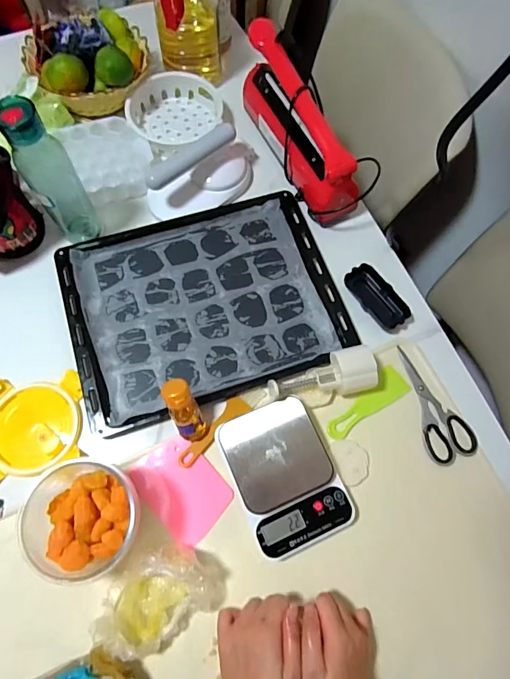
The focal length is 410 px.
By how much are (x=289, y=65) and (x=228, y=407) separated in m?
0.517

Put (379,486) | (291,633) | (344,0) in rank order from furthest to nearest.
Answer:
(344,0) → (379,486) → (291,633)

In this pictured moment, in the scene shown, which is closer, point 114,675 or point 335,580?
point 114,675

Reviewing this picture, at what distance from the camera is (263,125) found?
2.317 ft

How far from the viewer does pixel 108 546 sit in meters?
0.439

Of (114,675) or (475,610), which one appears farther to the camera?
(475,610)

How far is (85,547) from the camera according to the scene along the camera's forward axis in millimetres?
447

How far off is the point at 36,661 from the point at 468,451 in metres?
0.605

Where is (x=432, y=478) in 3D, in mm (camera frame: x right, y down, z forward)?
(243, 190, 565)

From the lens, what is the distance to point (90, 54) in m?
0.674

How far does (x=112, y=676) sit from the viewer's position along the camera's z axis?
1.442 feet

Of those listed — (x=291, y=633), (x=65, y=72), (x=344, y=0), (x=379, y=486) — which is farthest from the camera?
(x=344, y=0)

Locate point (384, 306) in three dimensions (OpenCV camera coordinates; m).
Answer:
(0.200, -0.051, 0.641)

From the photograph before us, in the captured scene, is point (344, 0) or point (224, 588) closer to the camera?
point (224, 588)

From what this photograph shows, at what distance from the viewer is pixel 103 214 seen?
683 millimetres

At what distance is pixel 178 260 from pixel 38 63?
1.400 feet

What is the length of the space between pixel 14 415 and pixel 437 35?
908 millimetres

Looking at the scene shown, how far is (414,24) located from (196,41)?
0.389 meters

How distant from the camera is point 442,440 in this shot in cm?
57.4

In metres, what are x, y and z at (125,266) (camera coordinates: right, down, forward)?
(-0.203, -0.116, 0.651)

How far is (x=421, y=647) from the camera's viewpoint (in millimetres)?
499

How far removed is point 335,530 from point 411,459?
147 millimetres

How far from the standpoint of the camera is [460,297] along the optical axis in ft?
2.735
